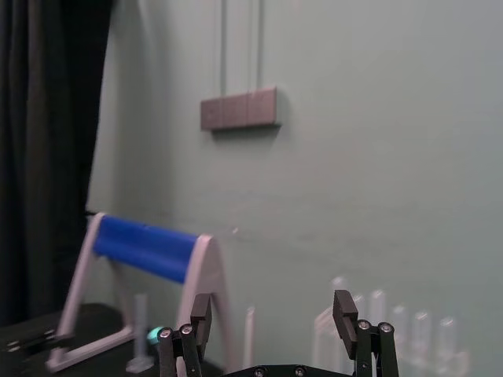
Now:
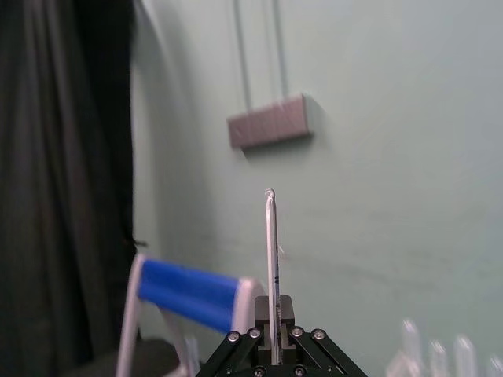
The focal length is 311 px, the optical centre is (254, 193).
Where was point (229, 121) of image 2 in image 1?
[202, 104]
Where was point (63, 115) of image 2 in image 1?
[30, 66]
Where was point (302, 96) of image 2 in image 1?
[275, 89]
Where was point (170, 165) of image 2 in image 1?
[135, 139]
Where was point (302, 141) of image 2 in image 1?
[269, 130]
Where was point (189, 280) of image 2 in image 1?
[148, 235]
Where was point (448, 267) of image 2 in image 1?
[379, 255]
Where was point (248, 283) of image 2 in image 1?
[208, 238]
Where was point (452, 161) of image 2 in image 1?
[394, 163]
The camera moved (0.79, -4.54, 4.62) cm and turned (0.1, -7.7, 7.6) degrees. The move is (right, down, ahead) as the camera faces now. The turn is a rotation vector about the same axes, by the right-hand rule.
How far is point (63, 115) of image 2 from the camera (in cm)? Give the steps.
Same point in image 1: (30, 66)
Lens distortion: small
Corrected for the turn = (30, 66) rotated by (-0.1, 7.7, -7.6) degrees = (75, 103)
Parallax in x = 75 - 63 = 12 px
Pixels from centre = 75 - 254 = -179 px
Depth = (focal length * move right - pixels from centre * move ahead) / parallax = (311 * 0.79 - (-179) * 4.62) / 12 = (245.69 - (-826.98)) / 12 = 1072.67 / 12 = 89.4 cm
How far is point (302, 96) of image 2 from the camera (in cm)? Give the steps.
Same point in image 1: (275, 89)
Lens distortion: small
Corrected for the turn = (275, 89) rotated by (-0.1, 7.7, -7.6) degrees = (303, 83)
Parallax in y = 83 - 96 = -13 px
Pixels from centre = 83 - 193 = -110 px
Depth = (focal length * move down - pixels from centre * move ahead) / parallax = (311 * (-4.54) - (-110) * 4.62) / (-13) = (-1411.94 - (-508.2)) / (-13) = -903.74 / (-13) = 69.5 cm
